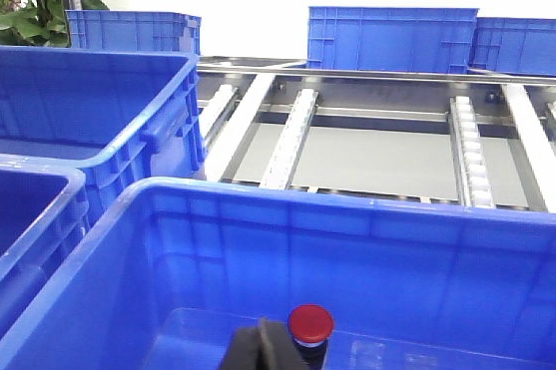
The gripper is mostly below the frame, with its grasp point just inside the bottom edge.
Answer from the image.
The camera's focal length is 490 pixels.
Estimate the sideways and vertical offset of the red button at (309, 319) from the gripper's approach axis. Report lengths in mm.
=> 46 mm right, 151 mm down
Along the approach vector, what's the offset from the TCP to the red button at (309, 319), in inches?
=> 10.7 in
